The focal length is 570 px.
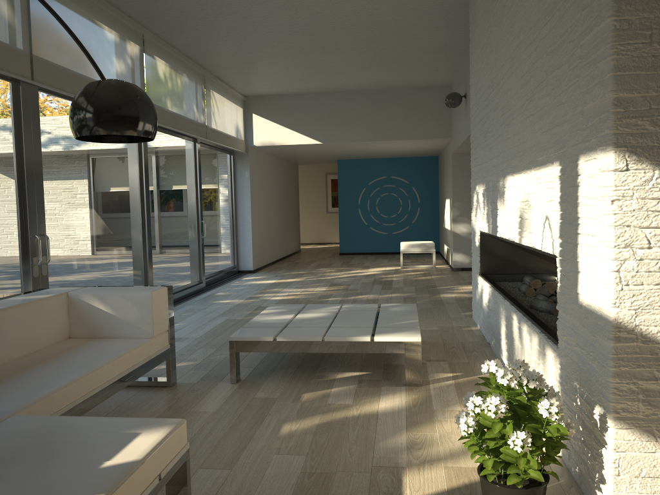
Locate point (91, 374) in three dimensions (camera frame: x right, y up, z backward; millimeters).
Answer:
(-1133, -638, -2719)

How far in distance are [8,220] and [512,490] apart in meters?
3.66

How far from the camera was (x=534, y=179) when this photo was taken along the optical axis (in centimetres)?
291

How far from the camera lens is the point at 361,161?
1304 centimetres

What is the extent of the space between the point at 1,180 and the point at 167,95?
2.95 metres

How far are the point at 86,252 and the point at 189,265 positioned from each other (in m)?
2.64

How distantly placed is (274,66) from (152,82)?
2.09 metres

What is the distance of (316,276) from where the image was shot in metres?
9.33

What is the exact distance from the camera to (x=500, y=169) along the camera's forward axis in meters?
3.87

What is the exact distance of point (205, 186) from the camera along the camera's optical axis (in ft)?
28.0

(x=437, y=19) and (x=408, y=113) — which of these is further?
(x=408, y=113)

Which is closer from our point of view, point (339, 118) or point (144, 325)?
point (144, 325)

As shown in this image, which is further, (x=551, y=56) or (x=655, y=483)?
(x=551, y=56)

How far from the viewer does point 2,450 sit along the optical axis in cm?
183

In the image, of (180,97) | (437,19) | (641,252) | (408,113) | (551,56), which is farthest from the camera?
(408,113)

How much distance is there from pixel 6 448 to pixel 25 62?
125 inches

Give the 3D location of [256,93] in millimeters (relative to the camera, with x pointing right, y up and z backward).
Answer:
(-1239, 2458, -9597)

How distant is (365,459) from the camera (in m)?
2.53

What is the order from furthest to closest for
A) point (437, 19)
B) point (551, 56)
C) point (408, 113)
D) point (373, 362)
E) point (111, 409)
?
point (408, 113) > point (437, 19) > point (373, 362) > point (111, 409) > point (551, 56)

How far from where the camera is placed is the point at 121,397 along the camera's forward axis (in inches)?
136

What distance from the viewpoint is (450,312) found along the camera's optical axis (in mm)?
5891

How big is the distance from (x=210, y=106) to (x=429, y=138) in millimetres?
3618

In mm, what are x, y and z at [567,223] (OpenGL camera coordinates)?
(973, 69, -2342)
